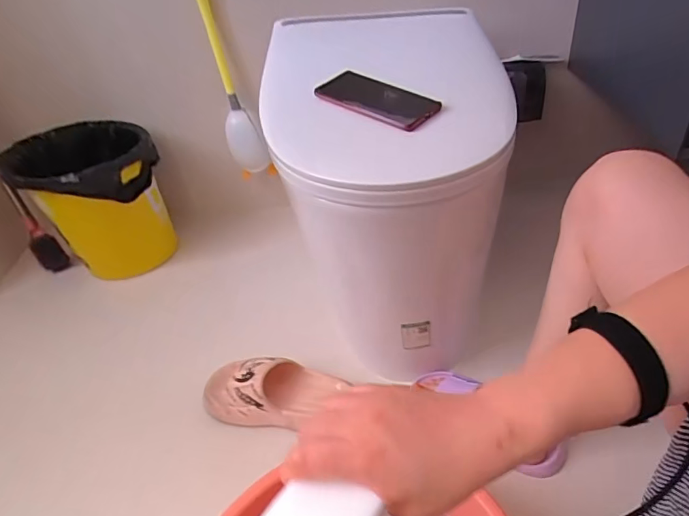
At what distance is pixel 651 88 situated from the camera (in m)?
1.212

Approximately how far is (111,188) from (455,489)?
0.969m

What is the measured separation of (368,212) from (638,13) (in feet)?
3.601

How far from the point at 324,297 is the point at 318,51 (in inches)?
18.97

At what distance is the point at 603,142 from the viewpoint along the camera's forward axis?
123.5 centimetres

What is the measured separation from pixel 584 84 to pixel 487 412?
1.143 metres

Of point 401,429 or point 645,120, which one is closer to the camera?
point 401,429

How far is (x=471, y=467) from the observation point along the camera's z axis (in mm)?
274

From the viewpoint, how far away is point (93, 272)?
1220 millimetres

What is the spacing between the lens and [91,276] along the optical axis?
1240mm

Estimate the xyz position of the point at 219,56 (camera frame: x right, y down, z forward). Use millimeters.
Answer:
(-262, -440, 1121)

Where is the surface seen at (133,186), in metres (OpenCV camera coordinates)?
(-0.424, -0.143, 1.072)

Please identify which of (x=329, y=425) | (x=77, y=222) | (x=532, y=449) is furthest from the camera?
(x=77, y=222)

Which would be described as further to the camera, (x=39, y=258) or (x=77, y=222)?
(x=39, y=258)

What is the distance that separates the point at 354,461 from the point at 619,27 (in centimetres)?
129.9

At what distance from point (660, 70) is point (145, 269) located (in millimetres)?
1464

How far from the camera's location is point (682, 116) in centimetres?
127.0

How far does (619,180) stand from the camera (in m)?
0.451

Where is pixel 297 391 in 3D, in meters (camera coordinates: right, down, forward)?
(-0.073, 0.228, 0.814)

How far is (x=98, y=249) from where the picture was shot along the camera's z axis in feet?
3.878

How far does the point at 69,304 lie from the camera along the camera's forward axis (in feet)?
4.042

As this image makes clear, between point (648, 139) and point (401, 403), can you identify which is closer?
point (401, 403)

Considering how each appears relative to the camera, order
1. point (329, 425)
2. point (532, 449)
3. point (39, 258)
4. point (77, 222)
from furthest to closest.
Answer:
point (39, 258) → point (77, 222) → point (329, 425) → point (532, 449)
